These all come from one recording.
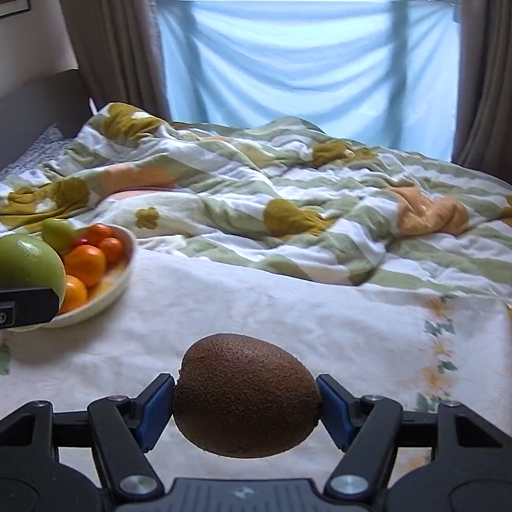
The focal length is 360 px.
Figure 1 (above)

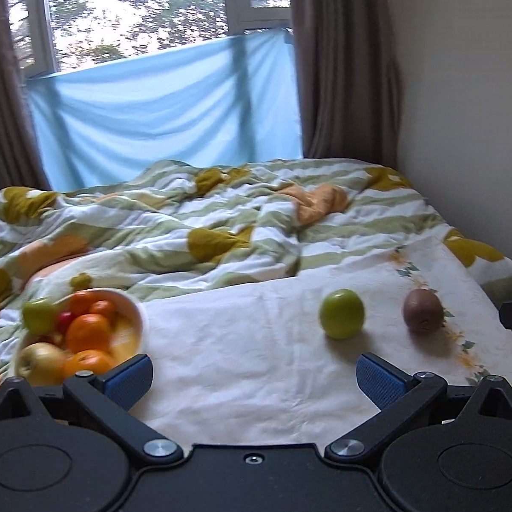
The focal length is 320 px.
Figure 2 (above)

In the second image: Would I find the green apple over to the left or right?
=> right
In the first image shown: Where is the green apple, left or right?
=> left
